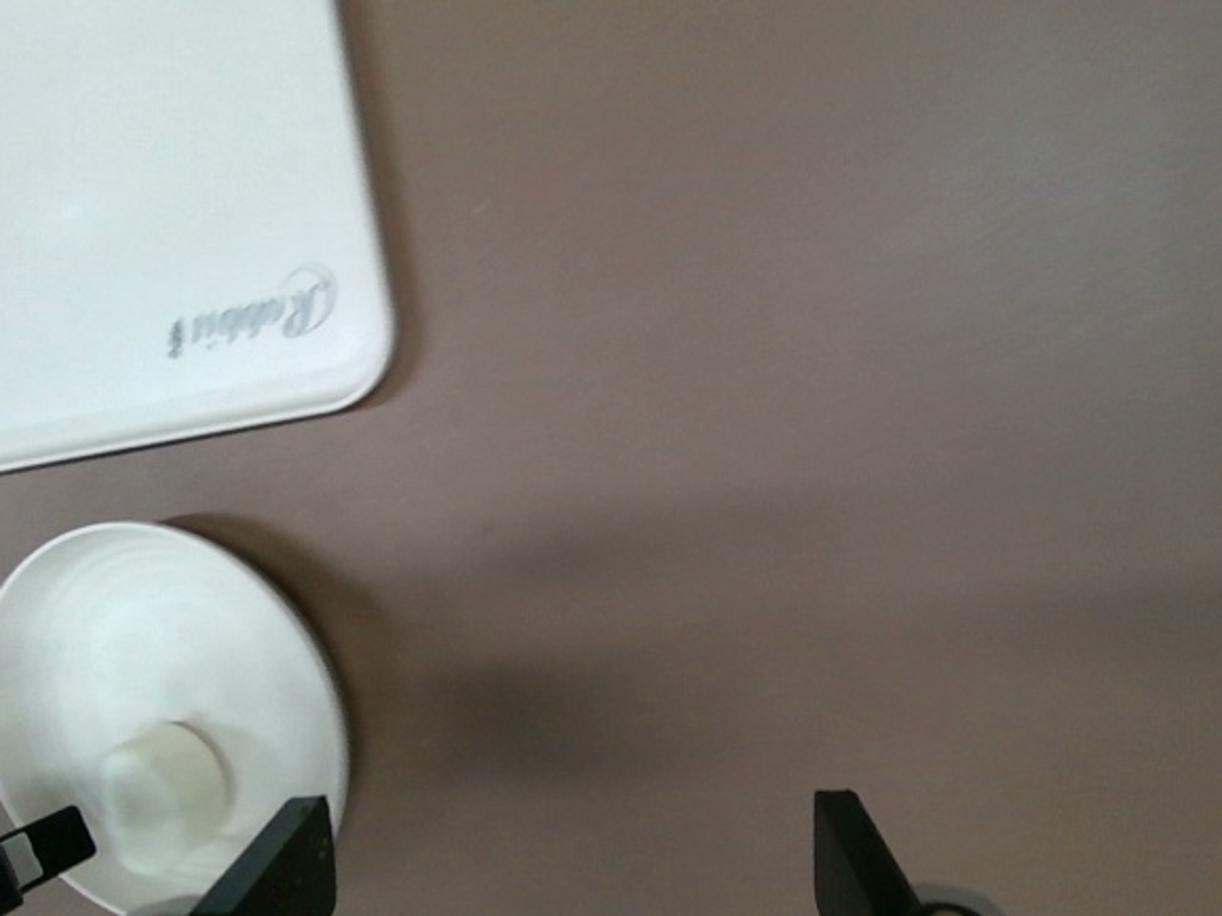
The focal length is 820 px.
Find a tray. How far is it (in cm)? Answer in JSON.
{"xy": [136, 210], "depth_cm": 35.2}
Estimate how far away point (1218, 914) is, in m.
0.306
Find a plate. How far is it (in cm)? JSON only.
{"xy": [157, 632], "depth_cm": 38.1}
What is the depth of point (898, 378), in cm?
30.2
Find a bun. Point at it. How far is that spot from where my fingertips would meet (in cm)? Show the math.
Where the fingertips would meet: pixel (573, 807), depth ~ 16.4 cm
Bun: pixel (157, 781), depth ~ 37.9 cm
Ahead = object depth - fingertip depth = 37.9 - 16.4 = 21.5 cm
Right of the fingertips ~ -20.9 cm
Down from the fingertips ~ 6.8 cm
Distance = sqrt(ahead**2 + right**2 + down**2) = sqrt(21.5**2 + (-20.9)**2 + 6.8**2) = 30.7 cm
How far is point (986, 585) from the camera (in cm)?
30.6
